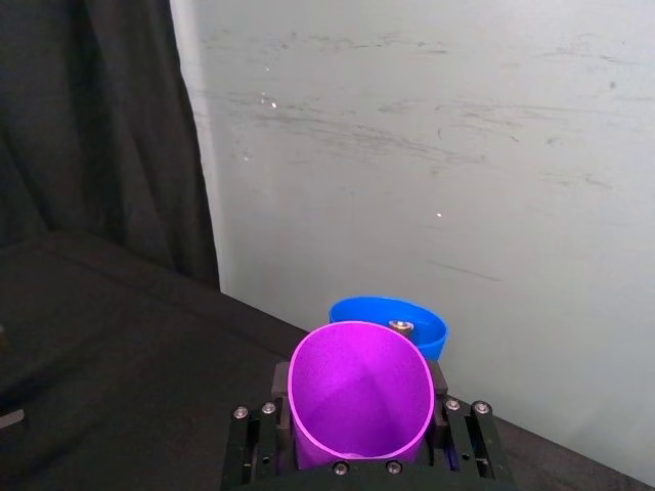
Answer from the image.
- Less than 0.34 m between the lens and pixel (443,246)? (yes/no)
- no
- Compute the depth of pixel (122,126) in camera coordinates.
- That's 0.735 m.
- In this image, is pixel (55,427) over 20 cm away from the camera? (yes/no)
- yes
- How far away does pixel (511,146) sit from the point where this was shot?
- 0.535 m, roughly.
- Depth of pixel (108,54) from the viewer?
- It's about 0.671 m away.
